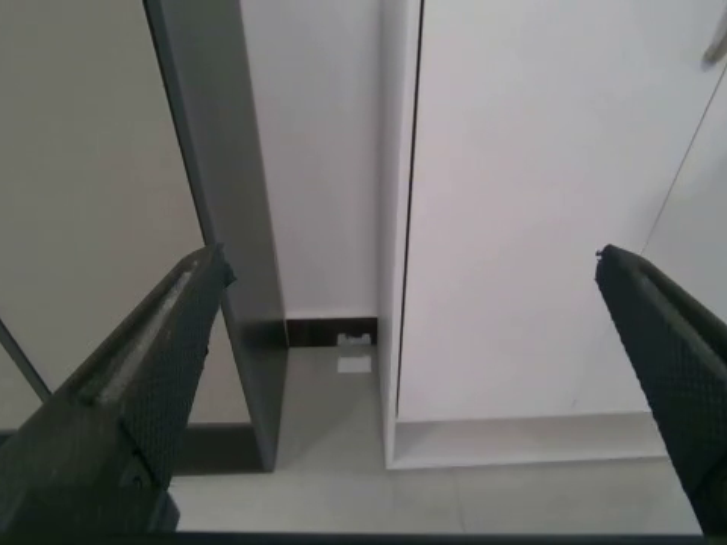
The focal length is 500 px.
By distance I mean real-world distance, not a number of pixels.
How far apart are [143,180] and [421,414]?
45.9cm

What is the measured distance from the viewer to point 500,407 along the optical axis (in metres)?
0.686

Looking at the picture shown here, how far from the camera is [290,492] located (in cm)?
66.6

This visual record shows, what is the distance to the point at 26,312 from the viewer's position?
21.39 inches

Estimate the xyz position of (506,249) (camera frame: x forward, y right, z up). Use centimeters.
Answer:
(46.3, 13.5, 2.2)

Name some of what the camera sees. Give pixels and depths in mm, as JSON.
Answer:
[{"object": "light floor", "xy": [332, 485], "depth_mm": 673}, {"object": "dark skirting board", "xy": [332, 329], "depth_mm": 889}]

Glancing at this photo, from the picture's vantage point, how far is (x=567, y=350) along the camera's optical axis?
23.34 inches

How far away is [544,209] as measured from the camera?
0.435m

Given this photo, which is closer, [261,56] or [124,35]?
[124,35]

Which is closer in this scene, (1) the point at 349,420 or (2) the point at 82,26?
(2) the point at 82,26

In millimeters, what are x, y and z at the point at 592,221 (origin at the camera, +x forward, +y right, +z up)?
(451, 212, 47)

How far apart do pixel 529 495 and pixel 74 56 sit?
703mm

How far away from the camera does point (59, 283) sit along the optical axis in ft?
1.706

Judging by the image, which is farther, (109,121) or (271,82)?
(271,82)

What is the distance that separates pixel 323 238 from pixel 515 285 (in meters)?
0.398

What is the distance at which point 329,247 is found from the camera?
2.755 ft

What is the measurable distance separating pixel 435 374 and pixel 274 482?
0.895 feet

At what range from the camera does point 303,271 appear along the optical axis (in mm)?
868
